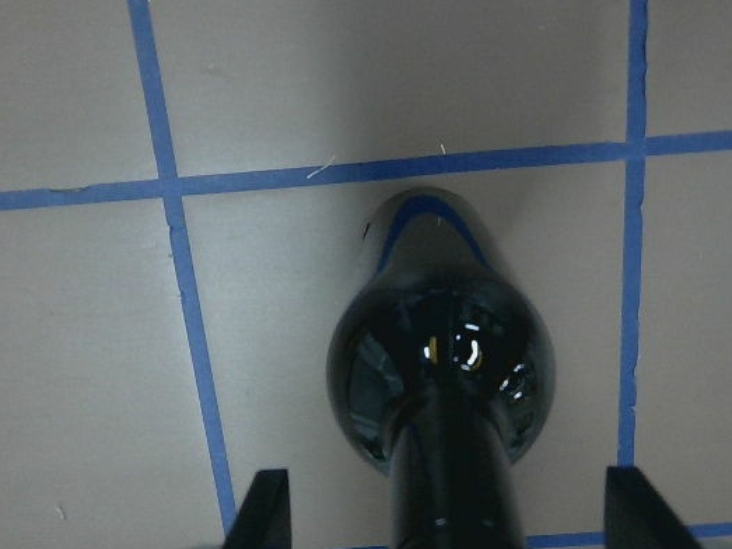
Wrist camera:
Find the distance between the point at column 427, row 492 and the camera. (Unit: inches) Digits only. 5.2
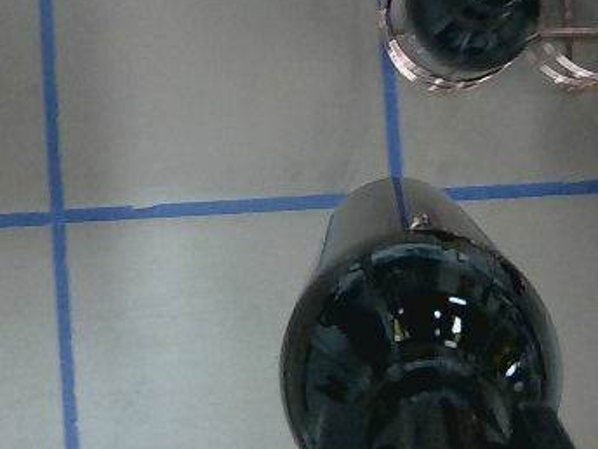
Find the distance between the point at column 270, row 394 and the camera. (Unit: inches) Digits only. 23.4
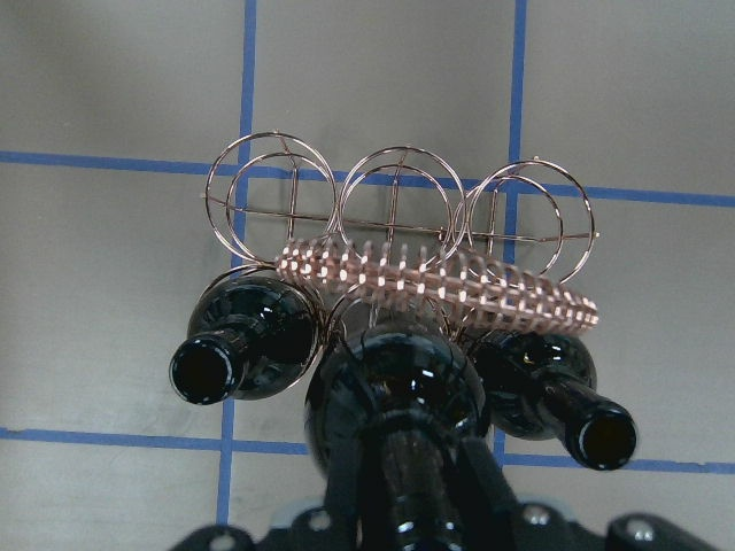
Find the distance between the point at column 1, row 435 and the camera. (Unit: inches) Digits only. 17.9
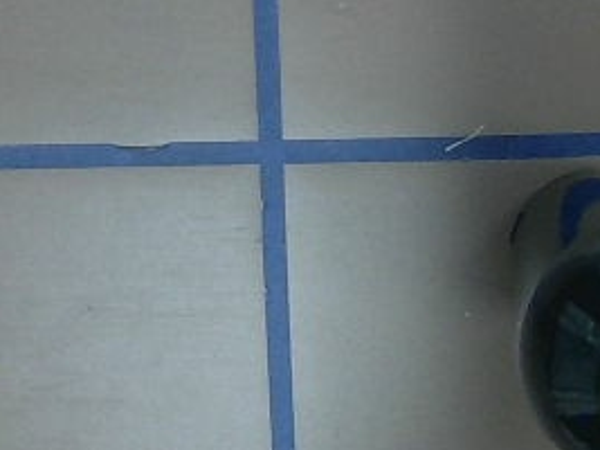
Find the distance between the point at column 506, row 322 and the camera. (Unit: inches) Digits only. 17.1
